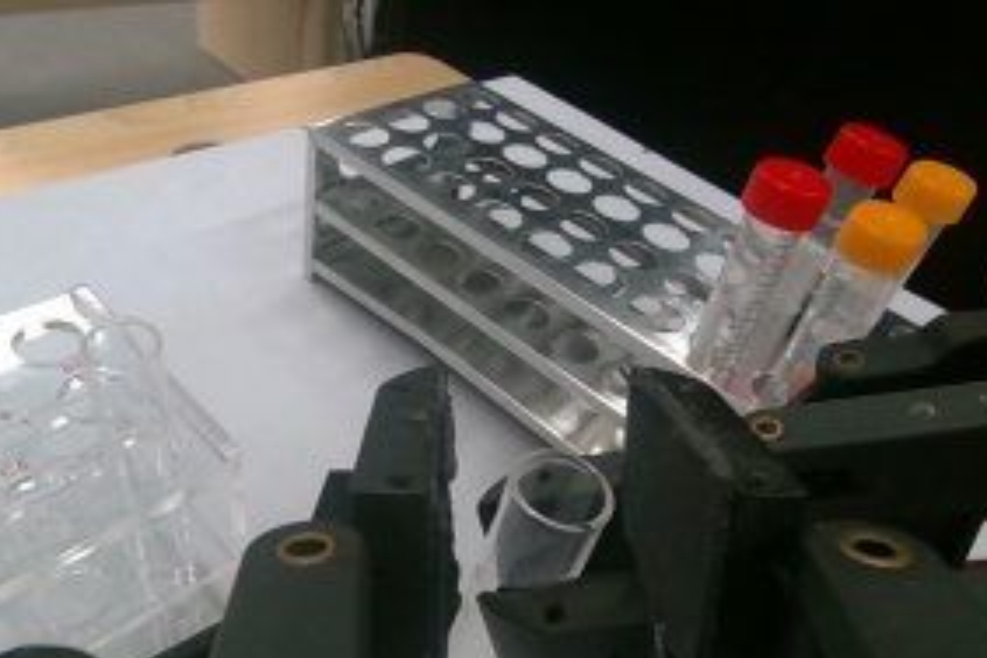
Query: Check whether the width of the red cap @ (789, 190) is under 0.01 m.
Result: No
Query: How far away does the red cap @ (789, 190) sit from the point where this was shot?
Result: 19.3 cm
